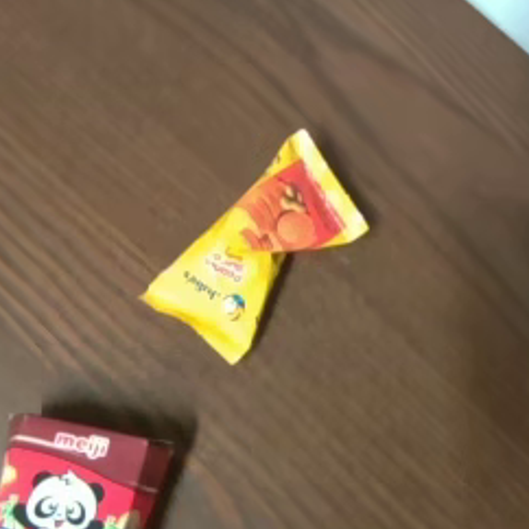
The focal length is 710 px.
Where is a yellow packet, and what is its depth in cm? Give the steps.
Location: (294, 215)
Edges: (193, 325), (333, 178)
Apparent size = √((333 - 193)² + (325 - 178)²) = 203 px
Physical size ≈ 11.0 cm
Distance from the camera = focal length · physical size / apparent size = 710 · 11.0 / 203 = 38.5 cm
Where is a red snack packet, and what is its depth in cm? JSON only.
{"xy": [81, 471], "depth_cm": 32.0}
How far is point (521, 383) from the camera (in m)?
0.42
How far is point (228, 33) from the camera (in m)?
0.44
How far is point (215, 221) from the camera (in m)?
0.41
